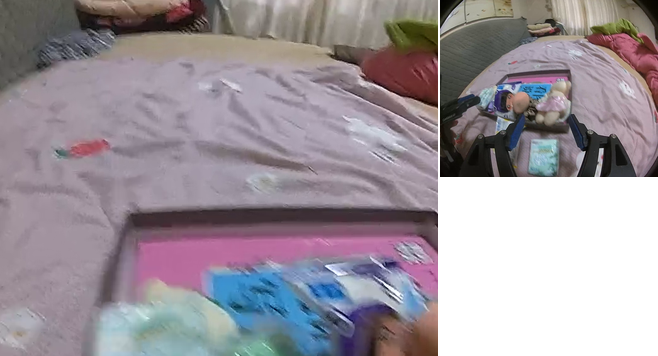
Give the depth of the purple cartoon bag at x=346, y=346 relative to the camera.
14.9 centimeters
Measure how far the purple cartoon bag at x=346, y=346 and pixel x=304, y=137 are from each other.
43.2 centimeters
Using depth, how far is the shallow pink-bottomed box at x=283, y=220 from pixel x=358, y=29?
277.9 centimeters
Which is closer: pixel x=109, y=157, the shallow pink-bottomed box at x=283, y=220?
The shallow pink-bottomed box at x=283, y=220
